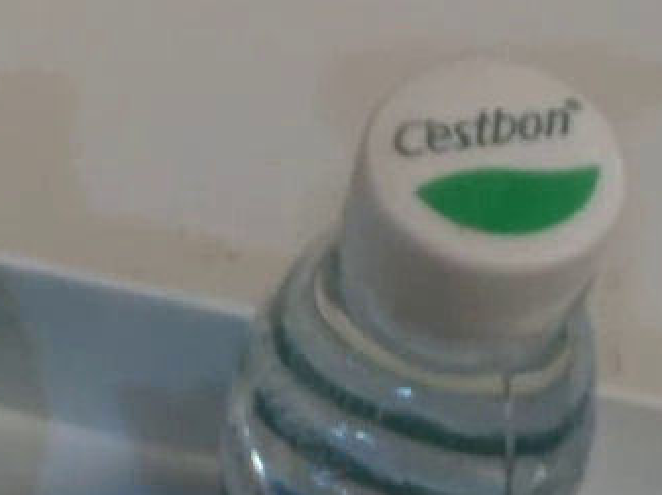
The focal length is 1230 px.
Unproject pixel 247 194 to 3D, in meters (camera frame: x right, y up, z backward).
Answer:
(-0.026, 0.017, -0.383)

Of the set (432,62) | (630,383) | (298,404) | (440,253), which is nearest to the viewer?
(440,253)

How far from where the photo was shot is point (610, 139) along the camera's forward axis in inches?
6.05

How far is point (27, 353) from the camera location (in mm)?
300

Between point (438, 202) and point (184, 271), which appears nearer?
point (438, 202)

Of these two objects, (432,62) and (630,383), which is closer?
(630,383)

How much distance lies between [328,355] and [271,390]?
0.053ft

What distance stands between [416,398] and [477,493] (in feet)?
0.076

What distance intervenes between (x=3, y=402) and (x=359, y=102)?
15.6cm

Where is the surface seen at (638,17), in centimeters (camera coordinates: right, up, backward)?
(10.4, 7.8, -44.1)

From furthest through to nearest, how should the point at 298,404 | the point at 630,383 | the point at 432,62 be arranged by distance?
the point at 432,62 → the point at 630,383 → the point at 298,404

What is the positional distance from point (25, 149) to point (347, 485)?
230 mm

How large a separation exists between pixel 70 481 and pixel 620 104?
0.218 m

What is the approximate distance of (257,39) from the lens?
419 millimetres

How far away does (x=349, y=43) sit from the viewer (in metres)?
0.422

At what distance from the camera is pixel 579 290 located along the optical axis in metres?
0.158

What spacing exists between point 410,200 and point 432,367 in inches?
1.18

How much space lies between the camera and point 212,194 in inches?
15.03

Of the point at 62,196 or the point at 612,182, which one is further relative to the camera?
the point at 62,196

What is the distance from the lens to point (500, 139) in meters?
0.153

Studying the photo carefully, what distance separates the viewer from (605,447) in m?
0.281

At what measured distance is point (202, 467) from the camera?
1.075ft

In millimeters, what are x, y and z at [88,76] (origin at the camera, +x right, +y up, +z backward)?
(-79, 56, -403)
